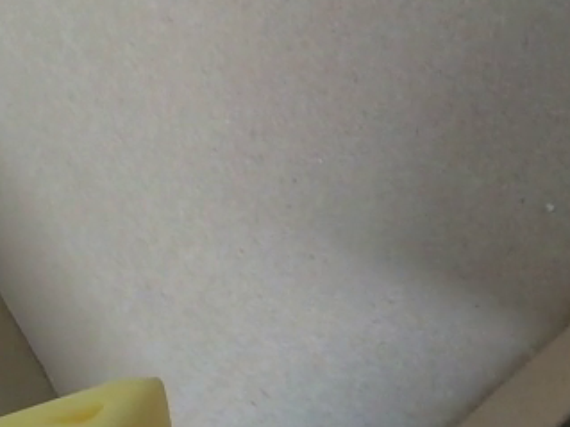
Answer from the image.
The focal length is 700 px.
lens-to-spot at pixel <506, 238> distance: 10.2 centimetres.
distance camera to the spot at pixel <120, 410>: 8.4 centimetres.
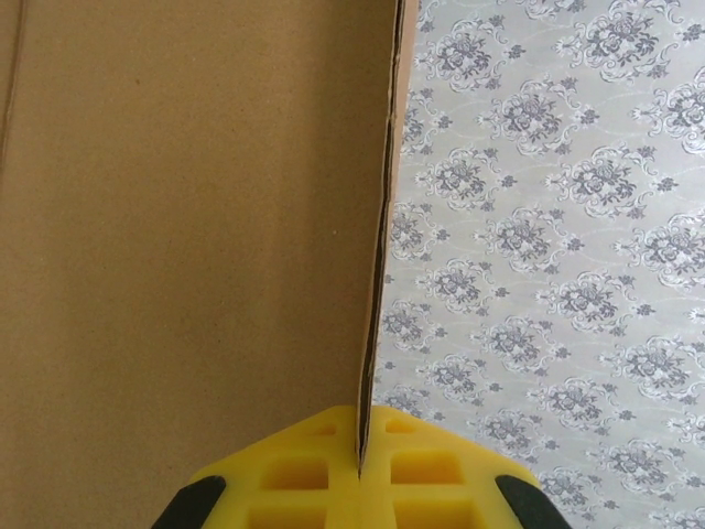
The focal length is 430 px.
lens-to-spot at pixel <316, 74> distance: 12.9 centimetres.
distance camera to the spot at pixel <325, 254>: 12.9 centimetres.
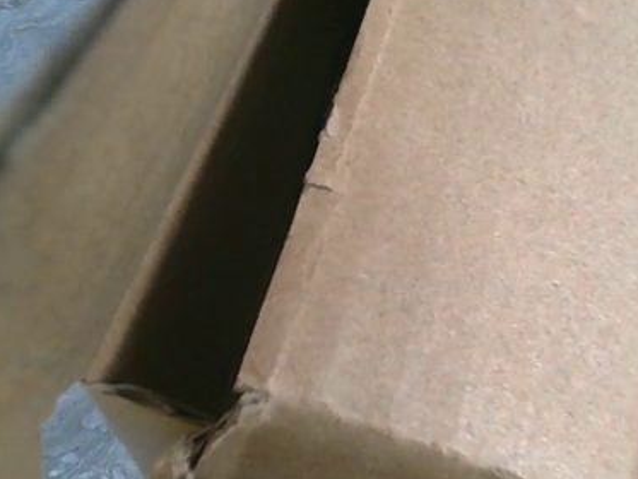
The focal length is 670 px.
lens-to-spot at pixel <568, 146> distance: 8.0 centimetres.
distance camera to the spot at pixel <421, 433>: 5.9 centimetres.
